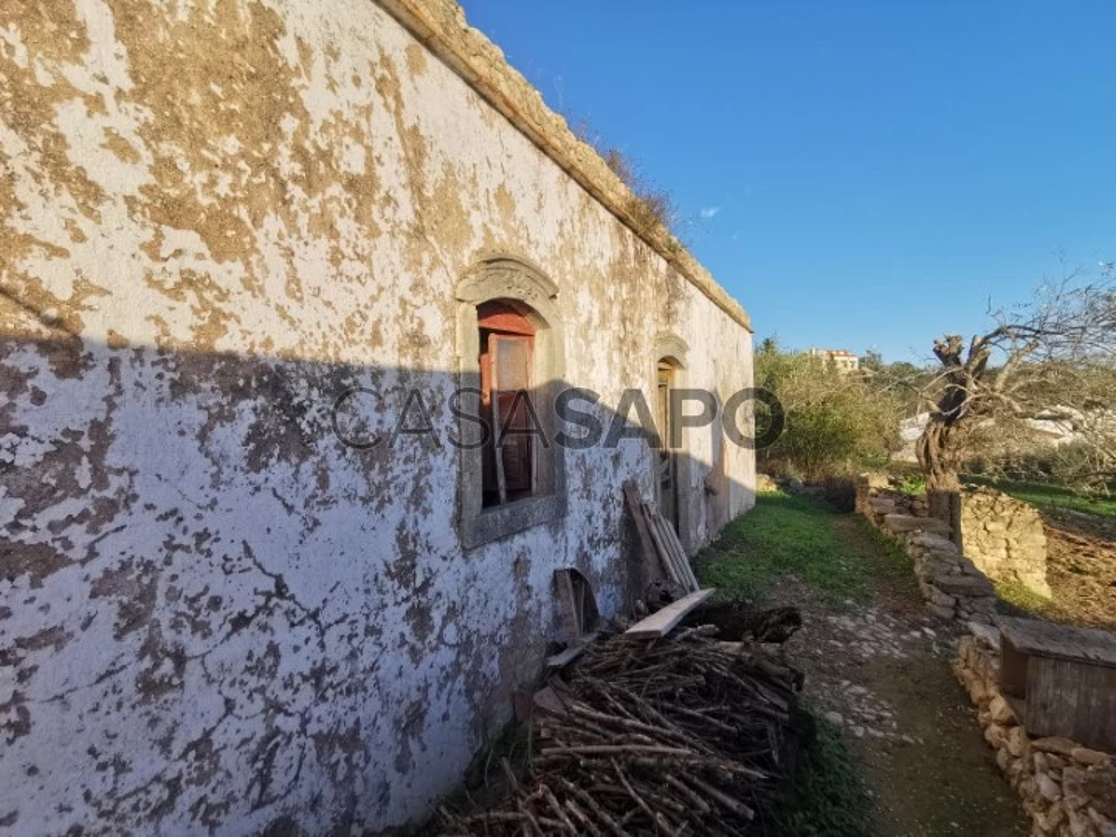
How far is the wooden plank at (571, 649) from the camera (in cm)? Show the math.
Edges: (546, 667), (597, 635)
Physical size ≈ 43.2 cm
Size in pixels = √((597 − 546)² + (667 − 635)²) = 60 px
Focal length ≈ 500 px
Distance = focal length × physical size ÷ size in pixels = 500 × 43.2 ÷ 60 = 360.0 cm
